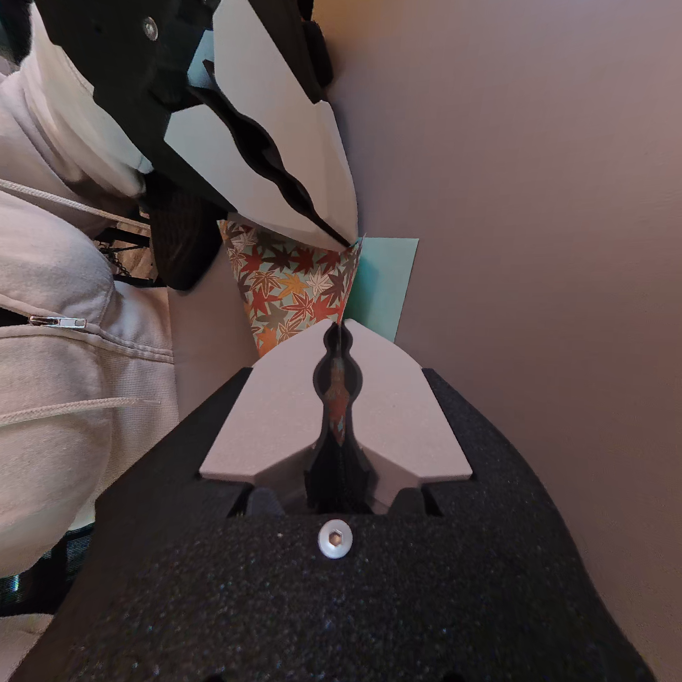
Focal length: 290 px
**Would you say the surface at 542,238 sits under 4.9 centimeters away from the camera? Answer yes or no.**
no

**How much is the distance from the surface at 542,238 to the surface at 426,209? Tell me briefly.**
The distance separating the surface at 542,238 and the surface at 426,209 is roughly 4.7 centimeters.

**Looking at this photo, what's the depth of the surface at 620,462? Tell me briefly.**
Looking through the camera, the surface at 620,462 is about 8.1 centimeters away.

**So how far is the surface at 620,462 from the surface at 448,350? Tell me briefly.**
The Euclidean distance from the surface at 620,462 to the surface at 448,350 measures 5.8 centimeters.

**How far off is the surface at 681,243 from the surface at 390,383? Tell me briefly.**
The real-world distance between the surface at 390,383 and the surface at 681,243 is approximately 8.4 centimeters.

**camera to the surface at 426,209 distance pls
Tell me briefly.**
The distance between the lens and the surface at 426,209 is 12.2 centimeters.

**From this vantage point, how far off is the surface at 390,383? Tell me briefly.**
The surface at 390,383 has a depth from the camera of 9.0 centimeters.

